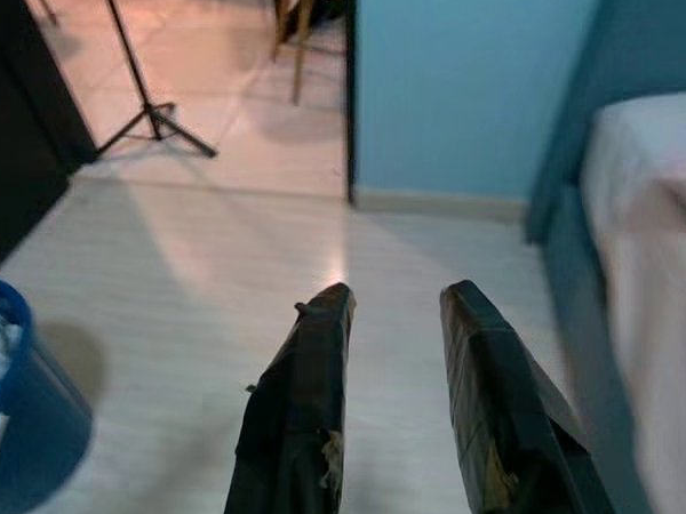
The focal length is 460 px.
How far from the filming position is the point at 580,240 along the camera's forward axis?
0.783 m

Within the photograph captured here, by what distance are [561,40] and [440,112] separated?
23.7cm

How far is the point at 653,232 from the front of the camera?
1.791 feet

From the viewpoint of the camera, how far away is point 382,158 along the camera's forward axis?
3.322 ft

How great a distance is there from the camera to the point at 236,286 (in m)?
0.960

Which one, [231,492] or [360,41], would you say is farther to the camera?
[360,41]

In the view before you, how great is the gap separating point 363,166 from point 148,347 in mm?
569

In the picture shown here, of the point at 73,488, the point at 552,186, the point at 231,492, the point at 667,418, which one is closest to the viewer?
the point at 231,492

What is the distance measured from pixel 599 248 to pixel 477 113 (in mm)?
350

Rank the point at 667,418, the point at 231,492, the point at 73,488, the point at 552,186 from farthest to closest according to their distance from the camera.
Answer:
the point at 552,186, the point at 73,488, the point at 667,418, the point at 231,492

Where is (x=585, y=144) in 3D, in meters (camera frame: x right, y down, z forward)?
(0.430, -0.199, 0.823)

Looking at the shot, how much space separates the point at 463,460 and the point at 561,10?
0.895 meters

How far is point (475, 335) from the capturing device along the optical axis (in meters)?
0.076

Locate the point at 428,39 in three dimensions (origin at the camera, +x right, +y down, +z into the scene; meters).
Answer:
(0.151, -0.386, 0.823)

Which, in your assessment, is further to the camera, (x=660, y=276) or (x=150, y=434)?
(x=150, y=434)

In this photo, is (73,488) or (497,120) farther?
(497,120)

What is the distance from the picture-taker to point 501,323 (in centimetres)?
8.1

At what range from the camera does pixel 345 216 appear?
1099 mm

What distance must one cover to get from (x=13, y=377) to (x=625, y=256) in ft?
2.494

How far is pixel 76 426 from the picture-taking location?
29.13 inches

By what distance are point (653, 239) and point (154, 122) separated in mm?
1194

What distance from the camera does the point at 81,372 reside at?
842mm

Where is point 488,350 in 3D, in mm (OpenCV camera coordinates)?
(22, 14, 72)
